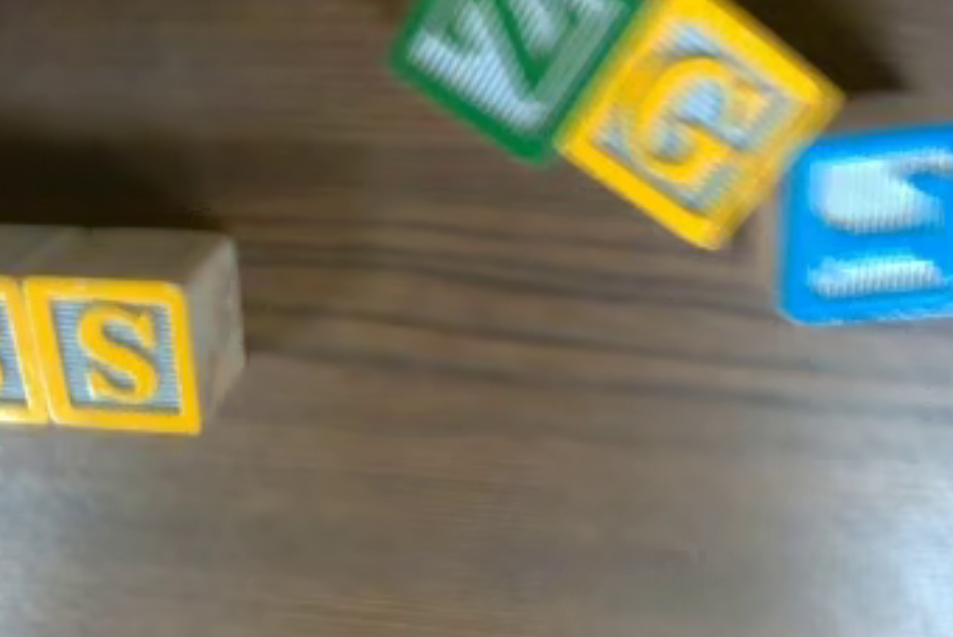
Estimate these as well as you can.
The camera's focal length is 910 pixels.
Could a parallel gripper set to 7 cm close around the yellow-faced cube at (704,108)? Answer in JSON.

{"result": true}

